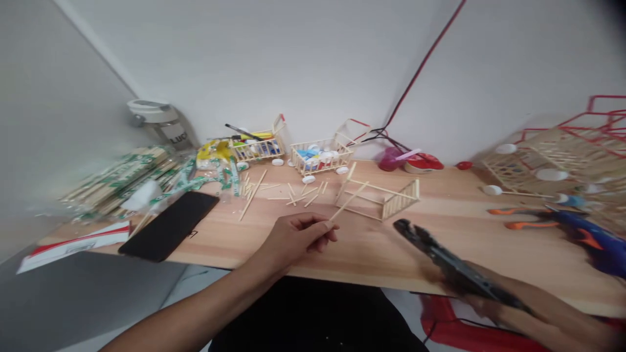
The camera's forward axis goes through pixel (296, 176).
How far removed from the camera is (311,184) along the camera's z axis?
0.392 meters

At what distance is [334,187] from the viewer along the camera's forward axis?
1.260 ft

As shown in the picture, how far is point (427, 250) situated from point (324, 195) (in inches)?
8.16

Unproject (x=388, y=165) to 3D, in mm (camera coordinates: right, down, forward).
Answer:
(254, -39, 429)

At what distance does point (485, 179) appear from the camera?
413 millimetres

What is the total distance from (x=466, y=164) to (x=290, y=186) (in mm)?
520

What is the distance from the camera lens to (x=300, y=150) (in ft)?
1.314

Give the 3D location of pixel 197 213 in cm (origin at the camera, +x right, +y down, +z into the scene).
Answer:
(-20.9, 10.5, 32.7)

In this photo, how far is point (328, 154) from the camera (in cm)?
38.6

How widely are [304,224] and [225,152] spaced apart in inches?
13.47

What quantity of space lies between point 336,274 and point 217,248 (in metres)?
0.198

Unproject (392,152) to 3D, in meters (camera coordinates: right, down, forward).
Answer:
(0.268, -0.086, 0.434)

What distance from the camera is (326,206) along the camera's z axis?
0.339 meters

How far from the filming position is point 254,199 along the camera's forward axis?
349 mm

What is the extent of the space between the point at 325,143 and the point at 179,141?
0.400 m

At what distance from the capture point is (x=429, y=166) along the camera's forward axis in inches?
17.52

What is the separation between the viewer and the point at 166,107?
0.356m

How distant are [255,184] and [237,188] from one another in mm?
43
